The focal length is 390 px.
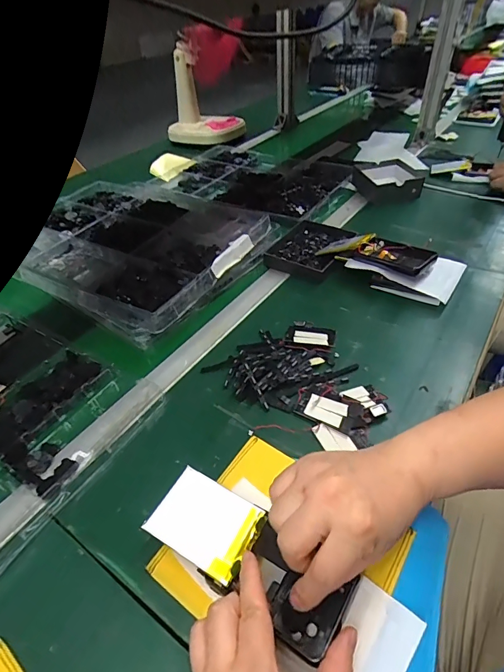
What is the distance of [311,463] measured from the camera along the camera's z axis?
28.7 cm

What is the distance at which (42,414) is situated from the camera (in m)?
0.442

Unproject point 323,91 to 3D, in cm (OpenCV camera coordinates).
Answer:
(34.3, -117.1, 186.4)

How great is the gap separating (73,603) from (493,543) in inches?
17.04

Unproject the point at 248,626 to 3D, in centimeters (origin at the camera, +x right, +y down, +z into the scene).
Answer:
(-0.2, 18.1, 24.3)

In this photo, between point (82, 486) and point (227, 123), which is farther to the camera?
point (227, 123)

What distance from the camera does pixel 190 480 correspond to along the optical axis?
0.340 meters

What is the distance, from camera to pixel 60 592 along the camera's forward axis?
322 mm

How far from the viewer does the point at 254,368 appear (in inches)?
18.21

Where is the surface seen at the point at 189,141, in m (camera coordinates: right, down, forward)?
(-0.203, -0.630, 1.262)

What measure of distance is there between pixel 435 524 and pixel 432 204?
722mm

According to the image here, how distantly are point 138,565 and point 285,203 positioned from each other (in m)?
0.682

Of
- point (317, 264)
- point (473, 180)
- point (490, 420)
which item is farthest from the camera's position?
point (473, 180)

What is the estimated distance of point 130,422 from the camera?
436 mm

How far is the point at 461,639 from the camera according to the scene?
42.3 centimetres

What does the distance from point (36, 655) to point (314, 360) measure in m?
0.367

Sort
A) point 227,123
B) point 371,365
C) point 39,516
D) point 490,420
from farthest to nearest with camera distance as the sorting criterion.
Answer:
1. point 227,123
2. point 371,365
3. point 39,516
4. point 490,420

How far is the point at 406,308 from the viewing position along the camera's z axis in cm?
57.1

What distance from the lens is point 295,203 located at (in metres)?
0.802

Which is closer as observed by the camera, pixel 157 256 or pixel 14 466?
pixel 14 466

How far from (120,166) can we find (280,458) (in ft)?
4.703

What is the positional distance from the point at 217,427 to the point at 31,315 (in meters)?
0.520

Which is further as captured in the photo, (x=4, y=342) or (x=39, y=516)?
(x=4, y=342)
